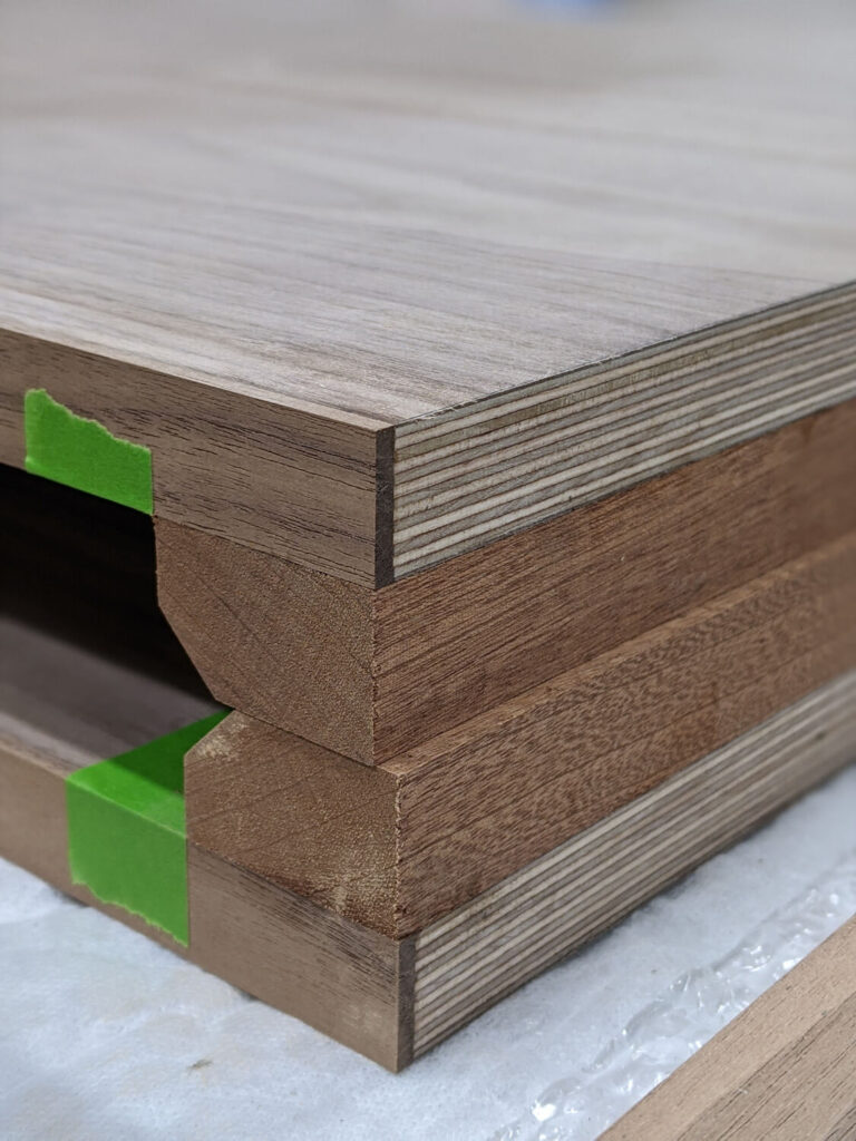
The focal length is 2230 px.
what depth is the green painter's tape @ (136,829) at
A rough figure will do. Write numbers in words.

Thirty-one centimetres.

